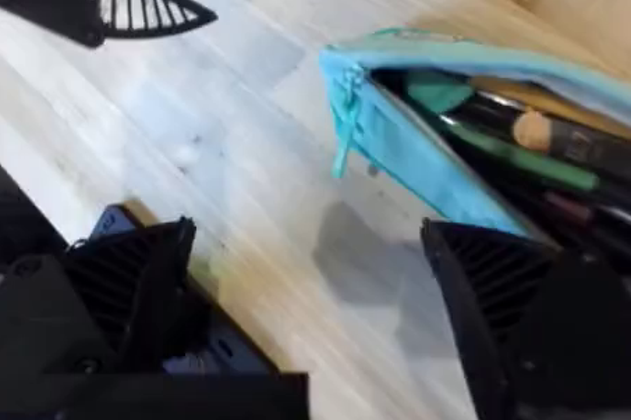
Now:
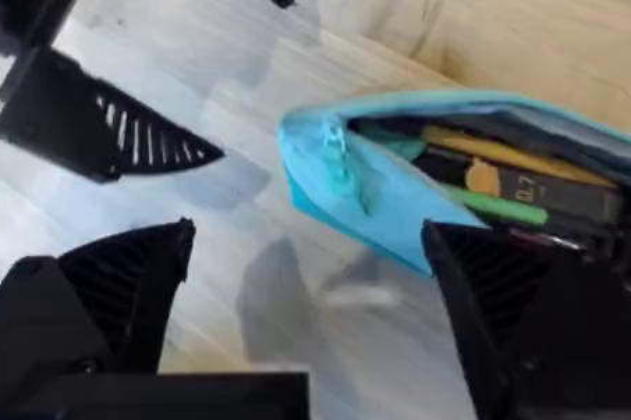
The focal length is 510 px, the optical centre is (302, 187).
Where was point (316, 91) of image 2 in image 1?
[375, 14]
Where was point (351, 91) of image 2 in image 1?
[411, 16]
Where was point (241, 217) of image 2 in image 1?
[290, 140]
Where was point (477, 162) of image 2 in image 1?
[529, 110]
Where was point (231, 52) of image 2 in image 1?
out of view
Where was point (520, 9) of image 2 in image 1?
out of view
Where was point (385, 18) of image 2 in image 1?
out of view
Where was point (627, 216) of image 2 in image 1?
out of view
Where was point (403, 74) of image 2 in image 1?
out of view
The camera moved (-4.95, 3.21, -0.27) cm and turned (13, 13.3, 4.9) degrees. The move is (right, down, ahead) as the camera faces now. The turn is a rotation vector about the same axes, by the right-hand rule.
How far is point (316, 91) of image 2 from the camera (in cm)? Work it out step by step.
Same point in image 1: (375, 14)
Lens distortion: small
Without the rotation = (375, 14) rotated by (-13, -13.3, -4.9) degrees = (246, 136)
Parallax in x = 246 - 316 = -70 px
Pixels from centre = 246 - 302 = -56 px
Depth = (focal length * move right - pixels from centre * move ahead) / parallax = (510 * (-4.95) - (-56) * (-0.27)) / (-70) = (-2524.5 - 15.12) / (-70) = -2539.62 / (-70) = 36.3 cm
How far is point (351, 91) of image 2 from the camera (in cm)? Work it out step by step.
Same point in image 1: (411, 16)
Lens distortion: small
Without the rotation = (411, 16) rotated by (-13, -13.3, -4.9) degrees = (279, 137)
Parallax in x = 279 - 351 = -72 px
Pixels from centre = 279 - 302 = -23 px
Depth = (focal length * move right - pixels from centre * move ahead) / parallax = (510 * (-4.95) - (-23) * (-0.27)) / (-72) = (-2524.5 - 6.21) / (-72) = -2530.71 / (-72) = 35.1 cm
